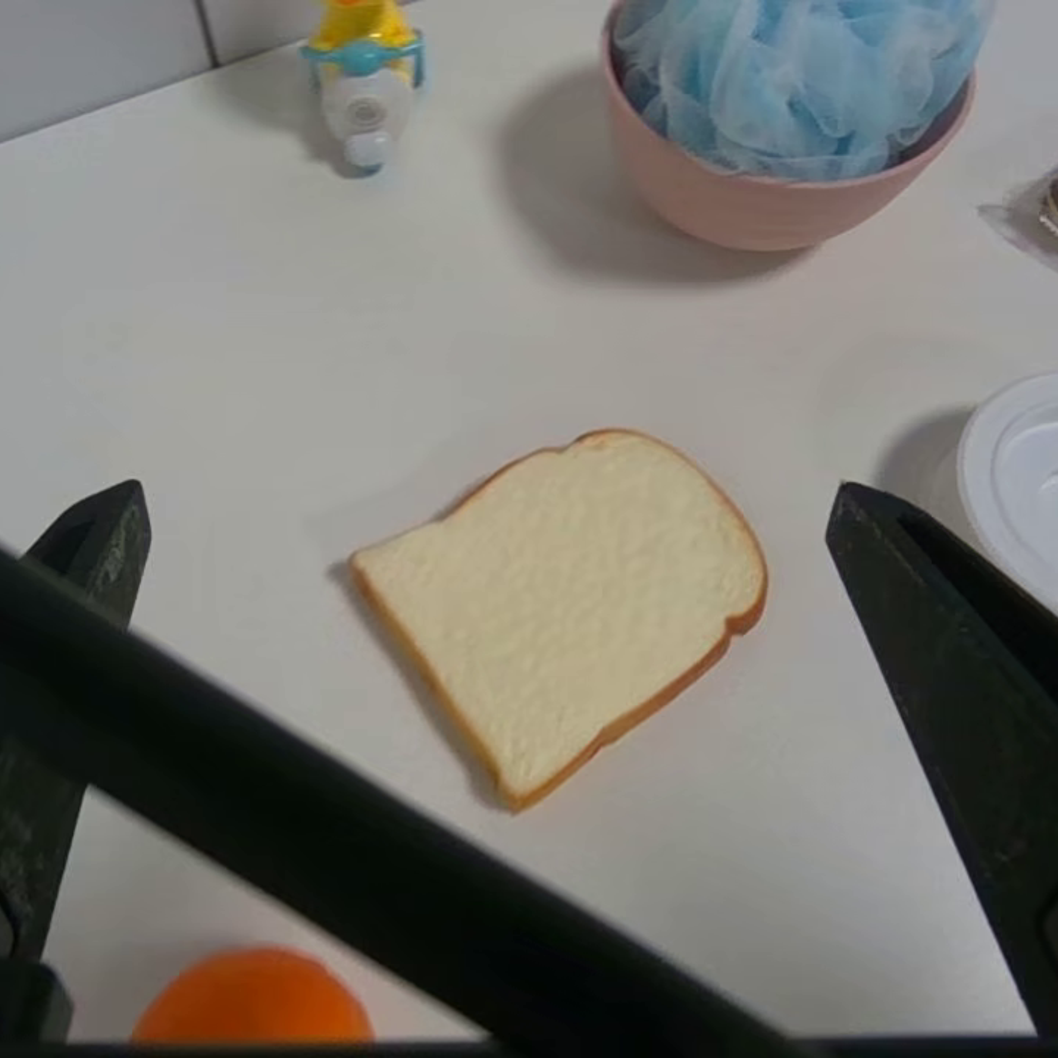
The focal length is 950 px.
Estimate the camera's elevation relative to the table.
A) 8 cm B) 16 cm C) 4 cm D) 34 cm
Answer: D)
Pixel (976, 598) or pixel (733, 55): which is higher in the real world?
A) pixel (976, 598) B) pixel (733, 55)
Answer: A)
